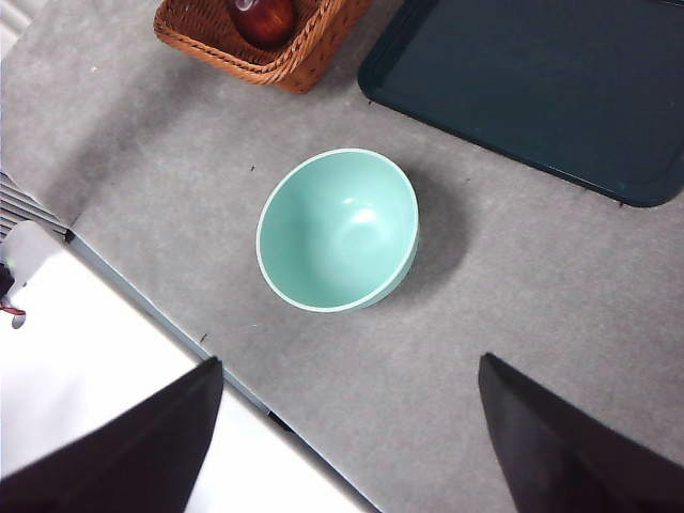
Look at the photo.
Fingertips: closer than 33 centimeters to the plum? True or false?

false

